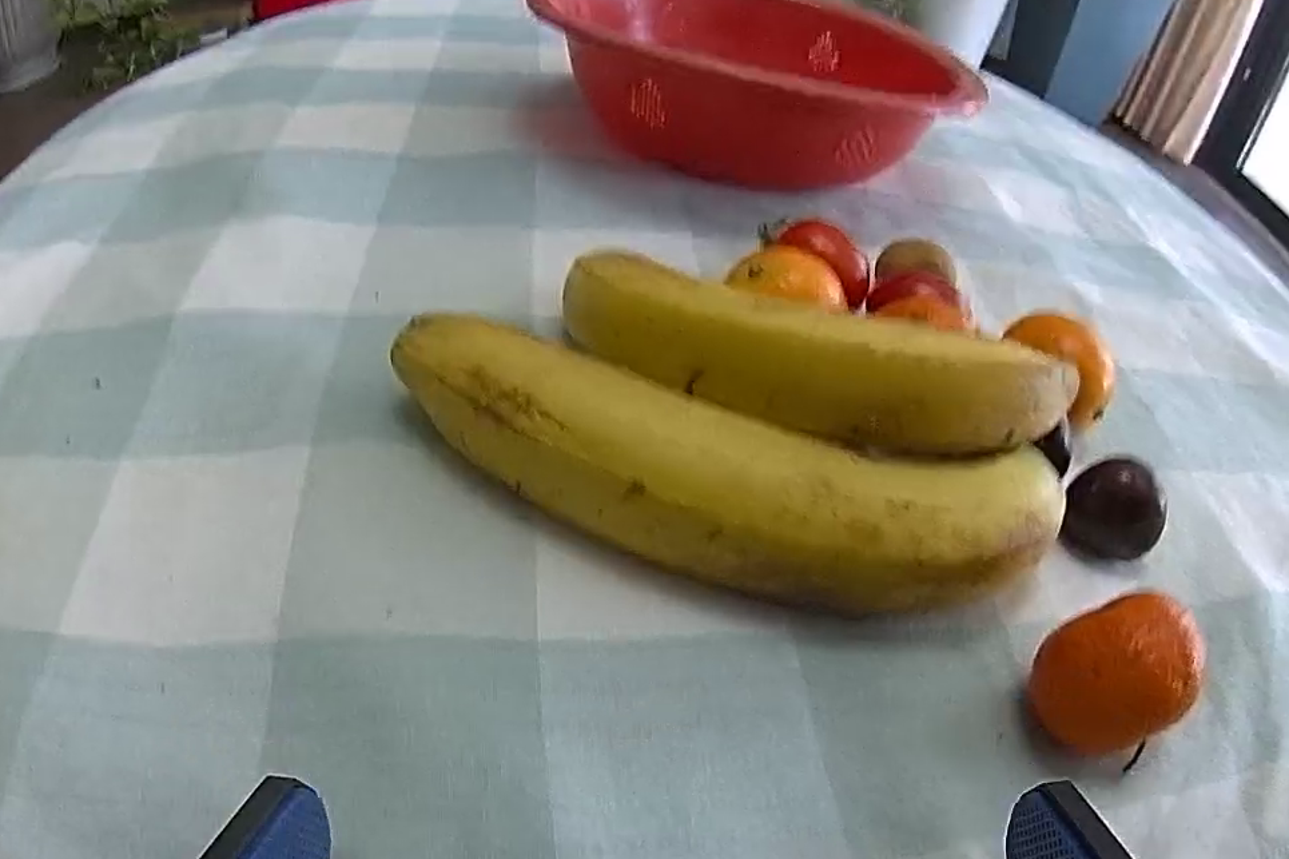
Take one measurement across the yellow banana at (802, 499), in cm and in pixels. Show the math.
Real span ≈ 13.8 cm
Edges: (425, 411), (1041, 555)
Apparent span = √((1041 − 425)² + (555 − 411)²) = 633 px
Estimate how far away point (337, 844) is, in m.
0.126
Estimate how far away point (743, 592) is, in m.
0.172
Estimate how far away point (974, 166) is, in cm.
37.1
